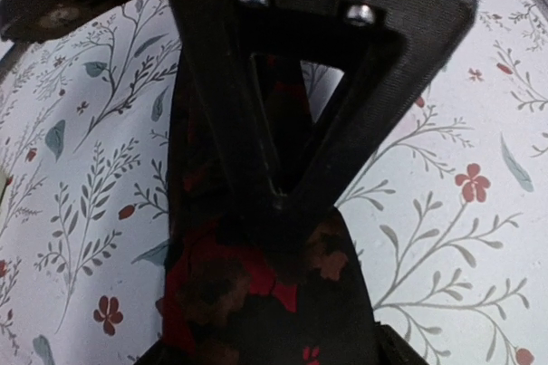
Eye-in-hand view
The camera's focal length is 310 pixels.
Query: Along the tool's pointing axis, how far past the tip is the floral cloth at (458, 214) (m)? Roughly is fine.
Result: Around 0.03 m forward.
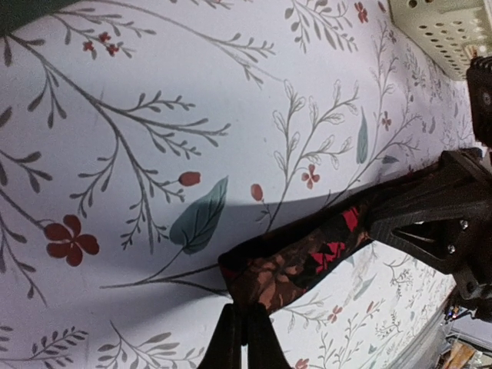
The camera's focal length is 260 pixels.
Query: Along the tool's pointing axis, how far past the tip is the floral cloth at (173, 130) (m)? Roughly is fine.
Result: Around 0.03 m forward.
